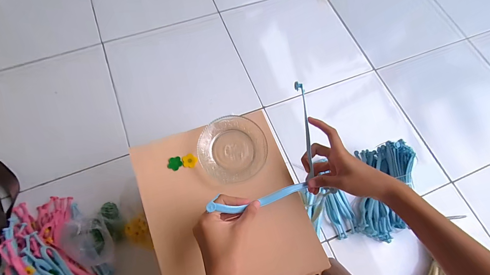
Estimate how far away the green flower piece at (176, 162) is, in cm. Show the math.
Edge pixels: (167, 164), (183, 164)
Actual span ≈ 2.7 cm
Apparent span = 183 - 167 = 16 px
Focal length ≈ 240 px
Depth = focal length · actual span / apparent span = 240 · 2.7 / 16 = 40.5 cm
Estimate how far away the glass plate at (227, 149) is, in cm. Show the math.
Edge pixels: (196, 149), (267, 149)
Actual span ≈ 12.3 cm
Apparent span = 267 - 196 = 71 px
Depth = focal length · actual span / apparent span = 240 · 12.3 / 71 = 41.6 cm
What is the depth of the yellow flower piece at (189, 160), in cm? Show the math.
Edge pixels: (182, 160), (198, 160)
Actual span ≈ 2.8 cm
Apparent span = 198 - 182 = 16 px
Depth = focal length · actual span / apparent span = 240 · 2.8 / 16 = 42.0 cm
